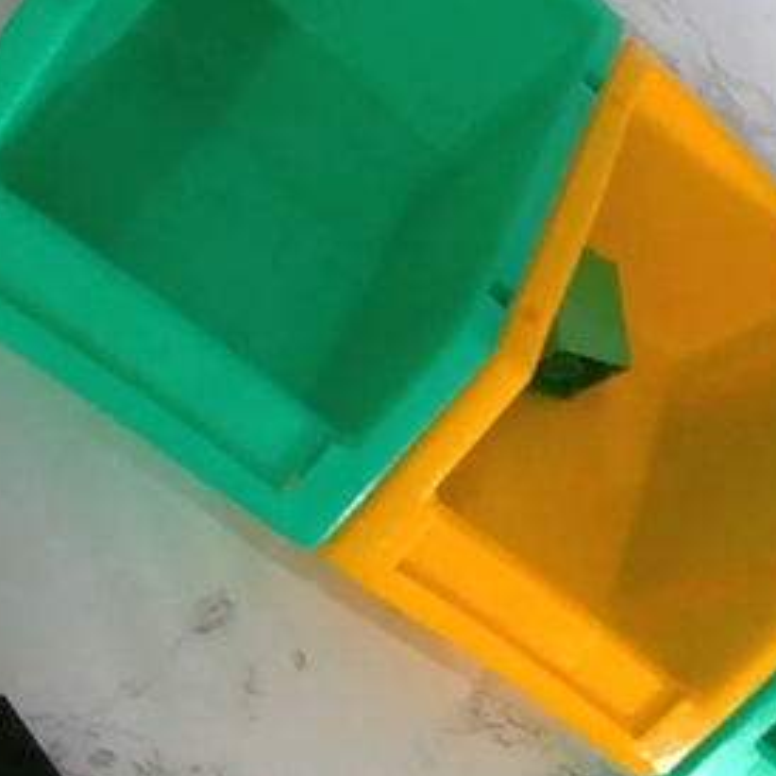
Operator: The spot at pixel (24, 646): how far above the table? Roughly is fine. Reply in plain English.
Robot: It's 0 inches up.
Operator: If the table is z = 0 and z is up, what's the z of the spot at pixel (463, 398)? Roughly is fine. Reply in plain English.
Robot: It's 3 inches up.
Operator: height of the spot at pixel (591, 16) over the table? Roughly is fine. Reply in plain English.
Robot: It's 3 inches up.
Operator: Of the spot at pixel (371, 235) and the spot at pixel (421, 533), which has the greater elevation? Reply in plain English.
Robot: The spot at pixel (421, 533) is higher.
